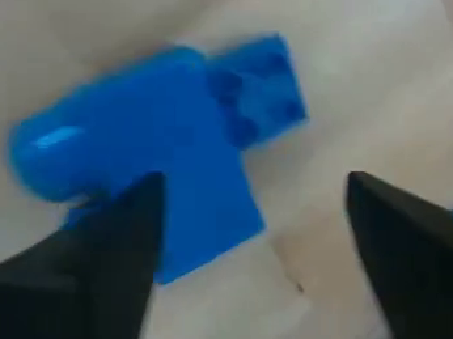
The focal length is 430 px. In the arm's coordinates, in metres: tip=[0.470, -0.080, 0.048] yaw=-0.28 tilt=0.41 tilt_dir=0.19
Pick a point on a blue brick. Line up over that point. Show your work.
Blue brick: pixel (151, 142)
Going straight down, the gripper lands at: (231, 168)
Offset right in the image ≈ -0.024 m
Offset up in the image ≈ 0.010 m
Image right, in the arm's axes = (cos(yaw), sin(yaw)) = (cos(-0.28), sin(-0.28)) = (0.961, -0.276)
Image up, in the arm's axes = (-sin(yaw), cos(yaw)) = (0.276, 0.961)
Move = offset right * image right + offset up * image up = -0.024 * (0.961, -0.276) + 0.010 * (0.276, 0.961) = (-0.020, 0.016) m
Goal = tip + move = (0.470, -0.080) + (-0.020, 0.016) = (0.450, -0.064) m
Length of the move = sqrt((-0.020)^2 + 0.016^2) = 0.026 m
Lined up before moving (within 0.02 m)? 0.026 >= 0.02, so no
